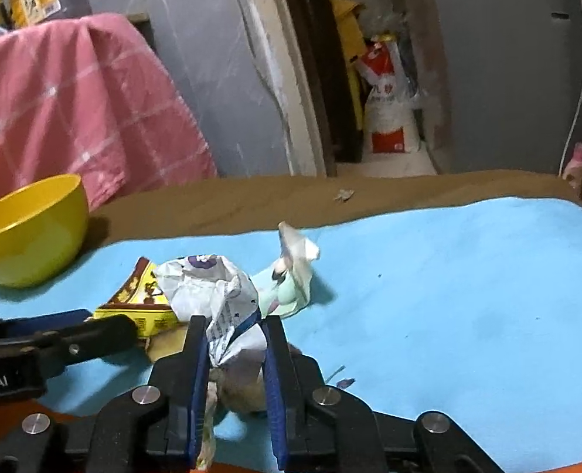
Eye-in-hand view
Q: How much more distant from the viewpoint is the spot at pixel column 457, row 75 than the spot at pixel column 421, row 293?
A: 0.674 m
Q: Verify: the spot at pixel column 324, row 160 has smaller depth from the camera than the spot at pixel column 409, row 101.
A: yes
Q: Find out if the spot at pixel column 428, row 164 is farther than 2 m from the camera
A: no
Q: Straight-line distance, the spot at pixel column 99, row 247 to the spot at pixel column 409, row 101?
A: 1.449 m
Q: How far does the spot at pixel column 99, row 247 lie from the point of view of this shot?
A: 0.286 m
Q: Give me the depth of the spot at pixel column 16, row 127.
A: 0.320 m
Q: how far between the spot at pixel column 428, row 164 and the spot at pixel column 421, row 293
A: 1.358 m
